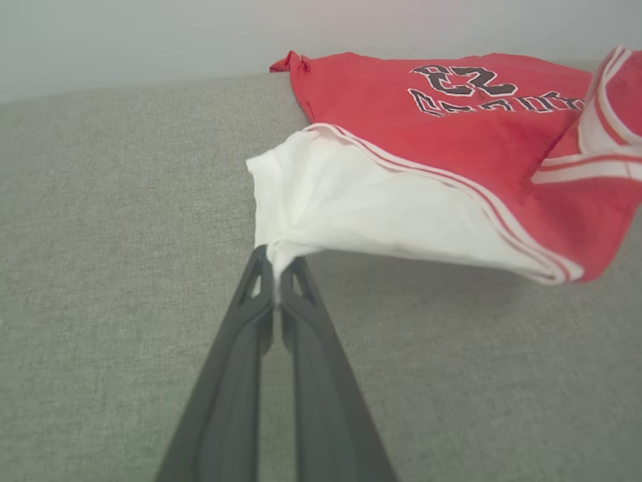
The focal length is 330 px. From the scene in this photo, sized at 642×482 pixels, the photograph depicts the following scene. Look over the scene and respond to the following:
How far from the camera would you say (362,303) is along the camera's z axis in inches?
7.15

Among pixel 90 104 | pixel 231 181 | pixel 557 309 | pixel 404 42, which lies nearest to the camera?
pixel 557 309

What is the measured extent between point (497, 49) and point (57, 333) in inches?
28.01

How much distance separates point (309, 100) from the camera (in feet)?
0.974

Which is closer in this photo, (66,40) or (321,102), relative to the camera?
(321,102)

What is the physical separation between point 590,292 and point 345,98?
0.765 feet

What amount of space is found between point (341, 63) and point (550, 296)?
0.968ft

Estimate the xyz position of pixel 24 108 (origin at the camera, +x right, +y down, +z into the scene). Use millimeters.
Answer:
(-291, -130, 282)

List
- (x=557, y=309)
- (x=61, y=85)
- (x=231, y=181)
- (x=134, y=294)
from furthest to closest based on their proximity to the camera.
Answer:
(x=61, y=85) > (x=231, y=181) > (x=557, y=309) > (x=134, y=294)

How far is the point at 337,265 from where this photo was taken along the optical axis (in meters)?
0.193

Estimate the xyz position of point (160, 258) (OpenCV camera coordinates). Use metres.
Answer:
(-0.094, 0.010, 0.185)

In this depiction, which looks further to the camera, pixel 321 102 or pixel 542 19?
pixel 542 19

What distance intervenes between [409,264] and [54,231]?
222mm

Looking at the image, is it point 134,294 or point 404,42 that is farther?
point 404,42

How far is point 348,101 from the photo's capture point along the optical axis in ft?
0.978

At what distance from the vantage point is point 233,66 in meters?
0.476

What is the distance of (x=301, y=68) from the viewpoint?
0.339m

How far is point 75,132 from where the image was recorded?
10.05 inches

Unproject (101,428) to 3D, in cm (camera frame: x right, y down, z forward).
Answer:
(-9.7, 8.4, 13.6)

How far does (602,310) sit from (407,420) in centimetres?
13.5

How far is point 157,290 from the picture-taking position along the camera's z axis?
17.3cm

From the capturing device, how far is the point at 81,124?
26.4 cm

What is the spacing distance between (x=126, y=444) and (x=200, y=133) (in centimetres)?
22.0
